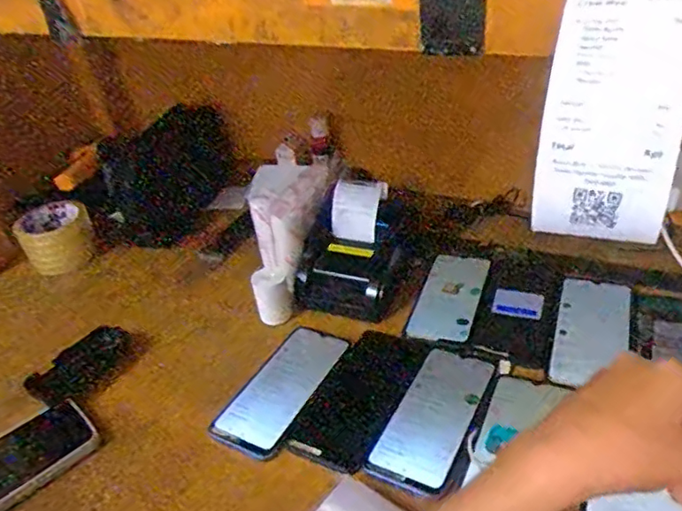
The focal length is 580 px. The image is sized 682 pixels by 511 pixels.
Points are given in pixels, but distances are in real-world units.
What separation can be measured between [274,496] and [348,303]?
22.8 cm

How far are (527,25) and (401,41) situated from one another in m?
0.07

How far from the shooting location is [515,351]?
23.40 inches

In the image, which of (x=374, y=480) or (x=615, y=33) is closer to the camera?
(x=615, y=33)

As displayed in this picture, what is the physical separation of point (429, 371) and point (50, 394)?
1.356 feet

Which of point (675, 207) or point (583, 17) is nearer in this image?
point (583, 17)

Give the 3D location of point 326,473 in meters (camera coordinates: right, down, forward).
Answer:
(-0.013, 0.197, 0.521)

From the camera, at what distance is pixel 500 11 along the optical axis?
30.3 centimetres

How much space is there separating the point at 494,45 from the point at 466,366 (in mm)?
365

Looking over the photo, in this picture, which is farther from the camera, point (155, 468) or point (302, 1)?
point (155, 468)

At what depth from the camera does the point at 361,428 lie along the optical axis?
54.3 cm

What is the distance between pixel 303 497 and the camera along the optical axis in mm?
515

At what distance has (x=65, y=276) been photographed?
0.80m

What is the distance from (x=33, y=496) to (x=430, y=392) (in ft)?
1.23

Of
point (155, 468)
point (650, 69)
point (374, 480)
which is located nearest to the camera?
point (650, 69)

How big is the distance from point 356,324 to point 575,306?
0.24 meters

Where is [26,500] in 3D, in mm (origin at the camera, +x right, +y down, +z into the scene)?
(-279, 218, 520)

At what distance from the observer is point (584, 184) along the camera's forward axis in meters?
0.26

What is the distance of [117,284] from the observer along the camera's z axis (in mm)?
805

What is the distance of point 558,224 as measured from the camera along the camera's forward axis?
272 millimetres

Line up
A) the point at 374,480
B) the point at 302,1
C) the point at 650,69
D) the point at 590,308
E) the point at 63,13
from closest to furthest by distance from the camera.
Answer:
the point at 650,69 < the point at 302,1 < the point at 63,13 < the point at 374,480 < the point at 590,308

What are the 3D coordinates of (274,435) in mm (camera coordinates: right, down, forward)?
(-63, 171, 550)

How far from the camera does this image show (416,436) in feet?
1.71
